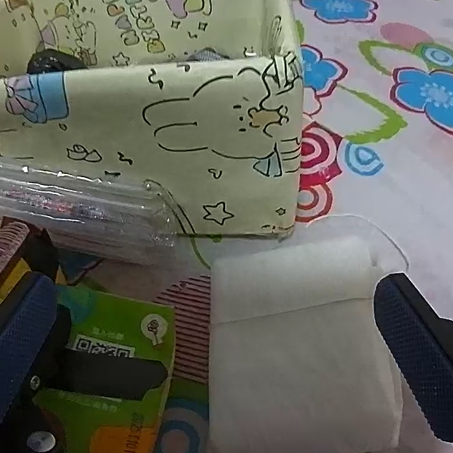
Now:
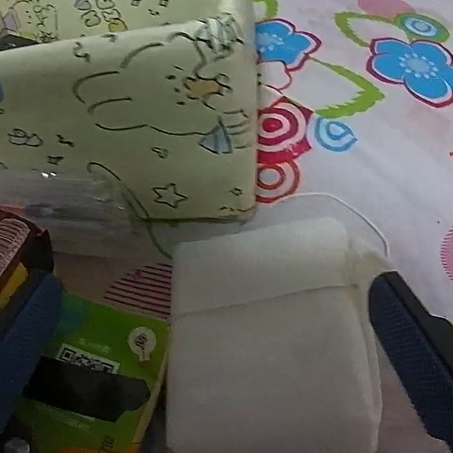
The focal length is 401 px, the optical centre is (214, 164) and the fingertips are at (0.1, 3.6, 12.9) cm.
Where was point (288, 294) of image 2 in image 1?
[319, 305]
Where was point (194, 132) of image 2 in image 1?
[250, 156]
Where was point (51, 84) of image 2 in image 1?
[120, 105]
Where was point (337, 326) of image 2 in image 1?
[362, 334]
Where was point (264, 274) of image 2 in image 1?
[298, 287]
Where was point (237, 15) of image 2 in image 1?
[296, 52]
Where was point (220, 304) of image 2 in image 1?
[257, 314]
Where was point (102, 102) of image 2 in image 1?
[168, 125]
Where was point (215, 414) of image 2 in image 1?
[251, 414]
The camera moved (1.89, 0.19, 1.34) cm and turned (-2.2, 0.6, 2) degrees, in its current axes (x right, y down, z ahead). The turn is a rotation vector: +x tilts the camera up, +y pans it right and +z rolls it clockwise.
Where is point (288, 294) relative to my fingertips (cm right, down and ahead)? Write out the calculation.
In image 1: (319, 305)
Lens distortion: too large to triangulate
Depth: about 13.0 cm
Right of the camera: about 2.5 cm
Down from the camera: about 4.4 cm
Offset = (right, down, depth) - fingertips = (2.5, 4.4, 13.0) - (0.1, 3.6, 12.9) = (2.4, 0.8, 0.1) cm
Between the fingers? maybe
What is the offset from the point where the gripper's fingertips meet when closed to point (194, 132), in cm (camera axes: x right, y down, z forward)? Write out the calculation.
In image 1: (250, 156)
Lens distortion: small
Without the rotation = (250, 156) rotated by (2.2, -0.6, -2) degrees = (245, 139)
Shift in x = 245 - 194 = 51 px
Pixels from centre = 245 - 214 = 31 px
Depth = (focal length * move right - pixels from centre * move ahead) / shift = (401 * 1.89 - 31 * 1.34) / 51 = (757.89 - 41.54) / 51 = 716.35 / 51 = 14.0 cm
Right of the camera = (x - centre x) * depth / focal length = (194 - 214) * 14.0 / 401 = -0.7 cm
Down from the camera = (y - centre y) * depth / focal length = (132 - 164) * 14.0 / 401 = -1.1 cm
Offset = (right, down, depth) - fingertips = (-0.7, -1.1, 14.0) - (0.1, 3.6, 12.9) = (-0.8, -4.7, 1.1) cm
Between the fingers? no
